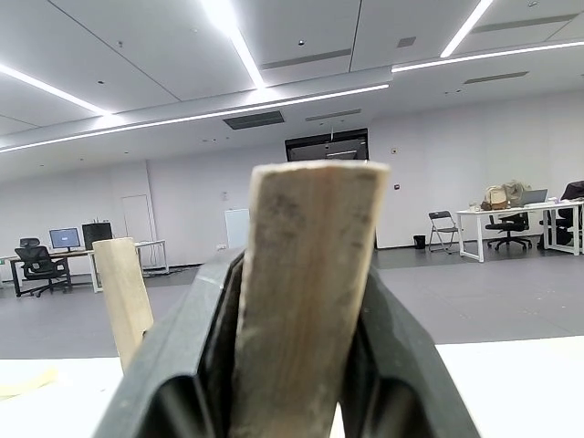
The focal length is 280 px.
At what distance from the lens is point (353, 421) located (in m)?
0.063

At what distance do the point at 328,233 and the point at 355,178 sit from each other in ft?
0.043

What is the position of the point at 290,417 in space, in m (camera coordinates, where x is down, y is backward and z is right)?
(0.043, -0.066, 0.000)

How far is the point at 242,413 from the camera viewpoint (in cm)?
6.5

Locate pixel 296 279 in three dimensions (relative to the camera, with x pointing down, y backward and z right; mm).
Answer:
(10, -62, 1)

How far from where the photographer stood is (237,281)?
7.1 centimetres

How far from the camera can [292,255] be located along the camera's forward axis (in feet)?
0.201

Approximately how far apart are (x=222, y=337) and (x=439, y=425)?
1.75 inches

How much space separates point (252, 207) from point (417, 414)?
52 mm

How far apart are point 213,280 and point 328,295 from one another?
0.028 meters

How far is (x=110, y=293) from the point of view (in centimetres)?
34.2

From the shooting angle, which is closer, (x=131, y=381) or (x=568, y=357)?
(x=131, y=381)

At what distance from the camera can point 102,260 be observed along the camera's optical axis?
0.320m

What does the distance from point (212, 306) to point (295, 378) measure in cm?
2.6

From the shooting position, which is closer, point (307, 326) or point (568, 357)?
point (307, 326)

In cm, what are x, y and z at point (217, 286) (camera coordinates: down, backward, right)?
(1.2, -6.7, -1.8)

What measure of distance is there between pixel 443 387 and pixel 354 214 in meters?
0.038

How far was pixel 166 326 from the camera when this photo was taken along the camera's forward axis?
0.061 metres

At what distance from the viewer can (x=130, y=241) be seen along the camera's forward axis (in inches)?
12.91

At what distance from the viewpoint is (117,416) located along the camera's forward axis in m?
0.050

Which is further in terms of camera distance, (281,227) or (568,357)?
(568,357)
